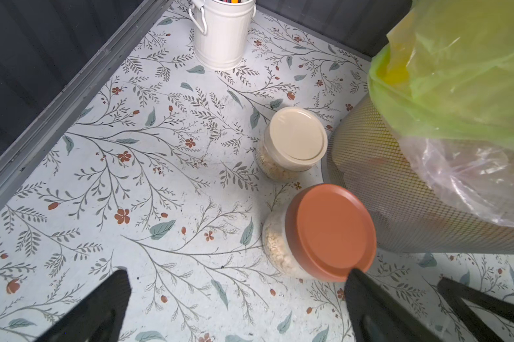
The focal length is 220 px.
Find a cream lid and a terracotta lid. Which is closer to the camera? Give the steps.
Cream lid: pixel (294, 136), depth ~ 27.6 cm
Terracotta lid: pixel (327, 231), depth ~ 19.7 cm
Compare the depths: 19.7 < 27.6
Closer: terracotta lid
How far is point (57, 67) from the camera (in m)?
0.34
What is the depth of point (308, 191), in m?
0.21
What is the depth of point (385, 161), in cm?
23.3
